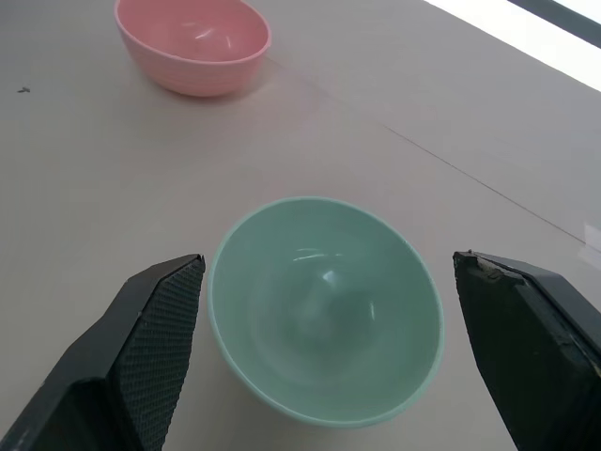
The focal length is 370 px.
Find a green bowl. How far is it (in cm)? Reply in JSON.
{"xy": [323, 309], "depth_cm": 23.3}
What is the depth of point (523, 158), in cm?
42.7
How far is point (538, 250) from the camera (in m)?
0.347
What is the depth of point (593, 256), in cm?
36.2
